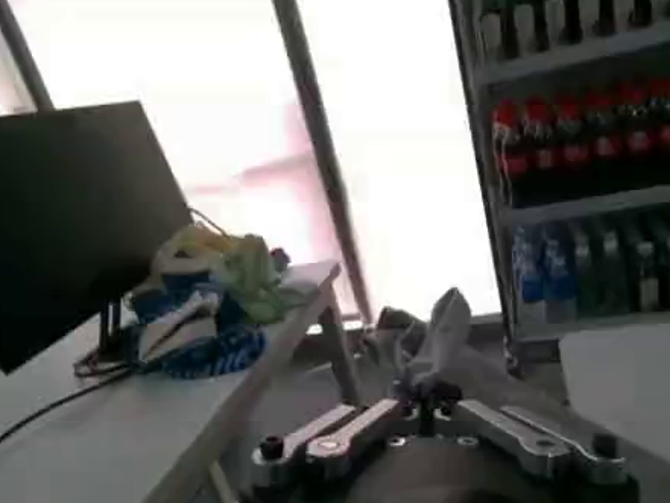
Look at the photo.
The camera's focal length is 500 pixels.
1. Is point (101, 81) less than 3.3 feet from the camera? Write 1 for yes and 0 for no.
0
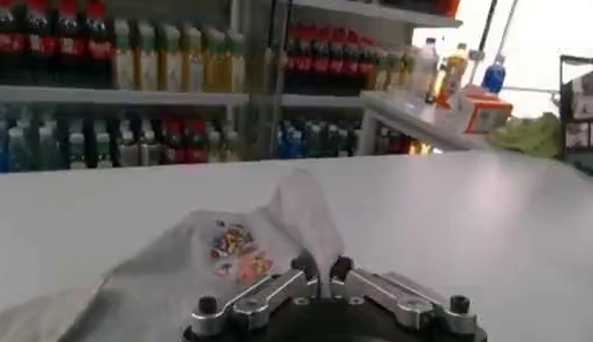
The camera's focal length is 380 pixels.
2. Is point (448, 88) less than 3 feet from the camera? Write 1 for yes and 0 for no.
0
